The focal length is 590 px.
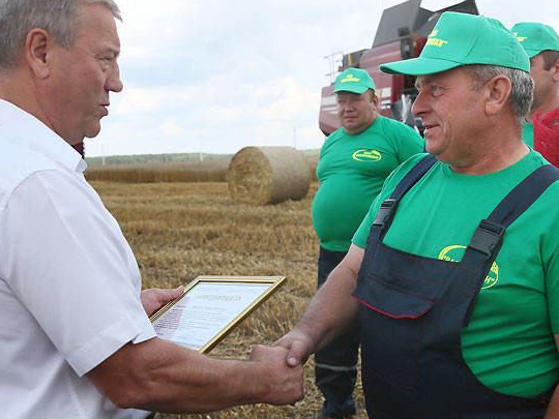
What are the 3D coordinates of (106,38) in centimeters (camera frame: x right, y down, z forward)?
(-52, -51, 180)

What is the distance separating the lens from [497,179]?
199 cm

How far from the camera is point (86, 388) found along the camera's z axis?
165cm

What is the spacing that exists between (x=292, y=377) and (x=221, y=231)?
29.1 feet

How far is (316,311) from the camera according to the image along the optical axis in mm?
2414

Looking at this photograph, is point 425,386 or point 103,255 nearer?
point 103,255

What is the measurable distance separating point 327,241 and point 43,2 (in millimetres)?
3465

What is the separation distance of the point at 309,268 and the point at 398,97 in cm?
514

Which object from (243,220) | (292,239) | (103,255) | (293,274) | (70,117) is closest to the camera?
(103,255)

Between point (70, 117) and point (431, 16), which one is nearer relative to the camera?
point (70, 117)

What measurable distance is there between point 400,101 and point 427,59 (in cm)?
916

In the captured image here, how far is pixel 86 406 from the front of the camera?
5.41ft

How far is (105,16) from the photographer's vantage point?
70.5 inches

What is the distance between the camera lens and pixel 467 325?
5.93ft

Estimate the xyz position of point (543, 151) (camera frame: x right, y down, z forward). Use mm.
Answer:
(1223, -268, 2642)

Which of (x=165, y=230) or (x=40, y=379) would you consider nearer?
(x=40, y=379)

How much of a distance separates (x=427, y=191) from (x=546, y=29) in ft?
5.20

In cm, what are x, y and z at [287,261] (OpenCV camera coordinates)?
(12, 76, 859)

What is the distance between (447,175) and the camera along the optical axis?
2.15 metres

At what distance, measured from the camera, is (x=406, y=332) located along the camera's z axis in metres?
1.91

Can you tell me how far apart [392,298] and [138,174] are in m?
34.7

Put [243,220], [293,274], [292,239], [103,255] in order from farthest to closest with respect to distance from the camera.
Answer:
[243,220]
[292,239]
[293,274]
[103,255]

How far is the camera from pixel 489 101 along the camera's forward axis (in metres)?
2.03
